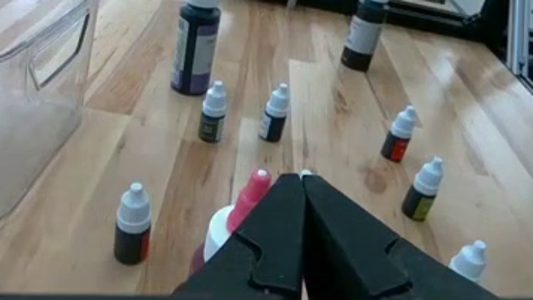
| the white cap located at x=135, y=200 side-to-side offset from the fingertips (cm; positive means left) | +8 |
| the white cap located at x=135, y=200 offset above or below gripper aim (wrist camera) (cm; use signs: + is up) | -7 |
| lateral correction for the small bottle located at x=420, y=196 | right |
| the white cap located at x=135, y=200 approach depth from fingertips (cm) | 12 |
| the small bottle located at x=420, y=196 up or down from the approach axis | down |
